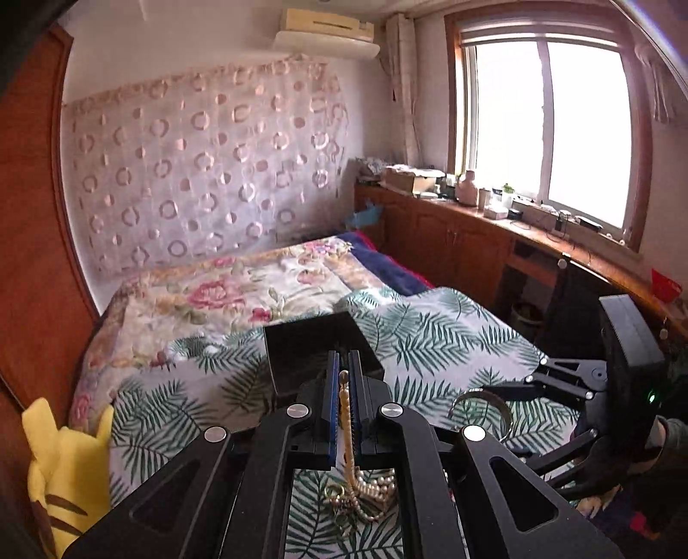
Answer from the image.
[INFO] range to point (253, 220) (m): 2.0
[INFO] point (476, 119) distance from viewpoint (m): 1.5
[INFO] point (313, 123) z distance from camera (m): 1.8
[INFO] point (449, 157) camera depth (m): 1.7
